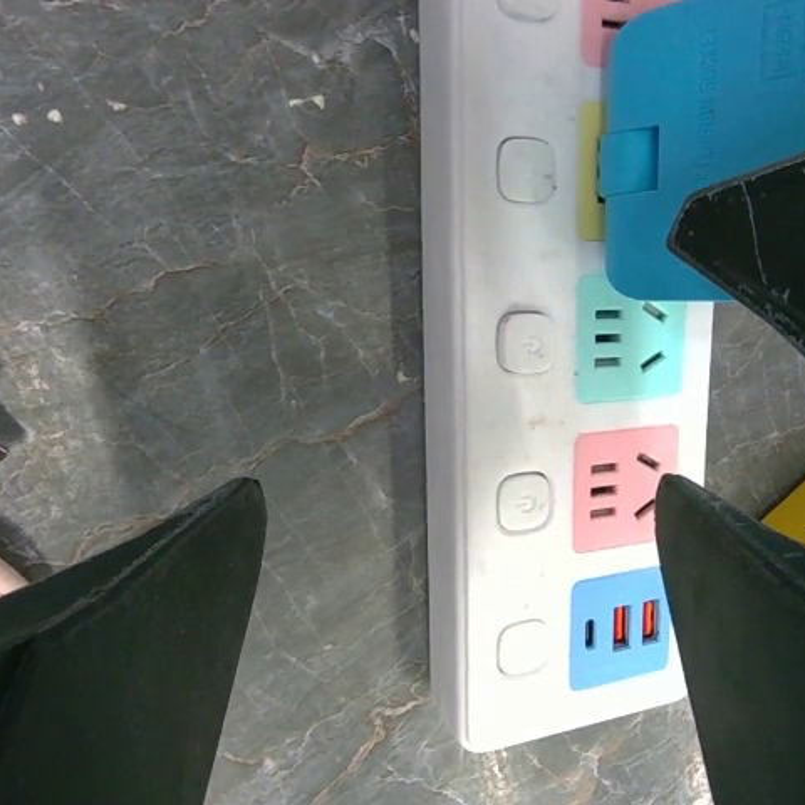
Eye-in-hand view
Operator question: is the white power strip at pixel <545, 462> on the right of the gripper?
yes

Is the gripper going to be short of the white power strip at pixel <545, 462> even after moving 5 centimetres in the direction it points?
no

